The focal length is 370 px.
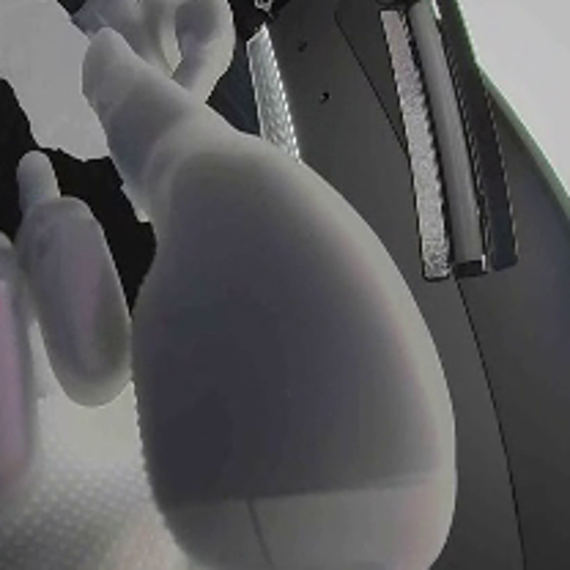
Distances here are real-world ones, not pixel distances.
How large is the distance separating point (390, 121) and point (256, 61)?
127.1 centimetres

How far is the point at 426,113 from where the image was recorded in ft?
1.782

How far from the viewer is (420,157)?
1.769 ft

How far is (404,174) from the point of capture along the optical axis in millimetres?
1655

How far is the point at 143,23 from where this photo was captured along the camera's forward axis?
0.208 m

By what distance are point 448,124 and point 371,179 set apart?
1.259m

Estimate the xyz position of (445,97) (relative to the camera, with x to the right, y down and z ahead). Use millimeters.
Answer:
(256, -210, 525)

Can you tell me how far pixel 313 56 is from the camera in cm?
224.3

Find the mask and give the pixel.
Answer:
(36, 72)

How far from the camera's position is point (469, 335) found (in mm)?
1340

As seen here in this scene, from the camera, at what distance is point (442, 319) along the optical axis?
141.1cm

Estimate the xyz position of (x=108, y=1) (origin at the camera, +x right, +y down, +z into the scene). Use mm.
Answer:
(-109, -152, 192)

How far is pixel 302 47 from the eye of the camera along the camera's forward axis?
232.7 cm

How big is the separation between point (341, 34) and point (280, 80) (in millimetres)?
473
